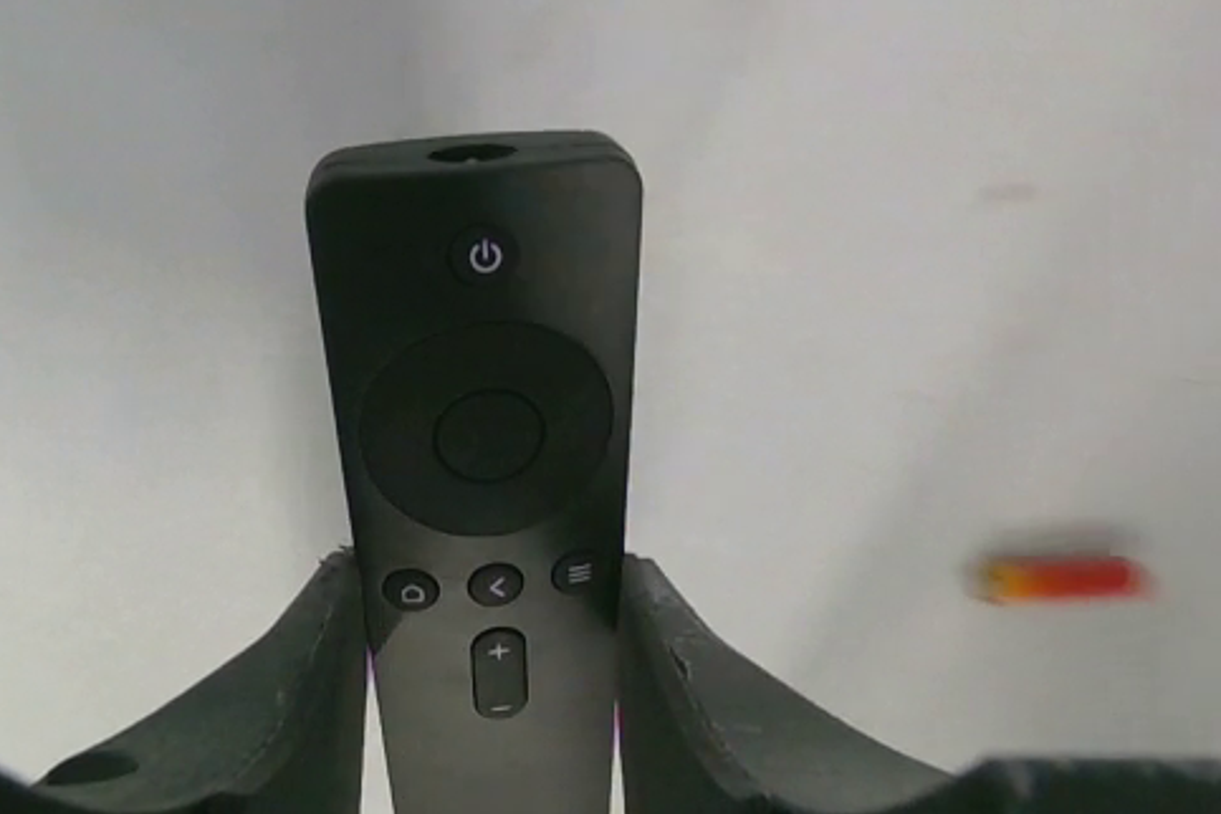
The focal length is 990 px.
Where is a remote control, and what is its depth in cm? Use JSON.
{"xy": [471, 259], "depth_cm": 11.8}
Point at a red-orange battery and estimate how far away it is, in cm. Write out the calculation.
Pixel: (1012, 580)
Endpoints: (977, 580), (1146, 580)
Size in the image = 1146 - 977 = 169 px
Real size: about 4.5 cm
Depth = focal length * real size / size in the image = 990 * 4.5 / 169 = 26.4 cm
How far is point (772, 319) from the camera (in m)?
0.211
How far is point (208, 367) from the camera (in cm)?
19.5
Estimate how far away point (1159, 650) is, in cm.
27.6
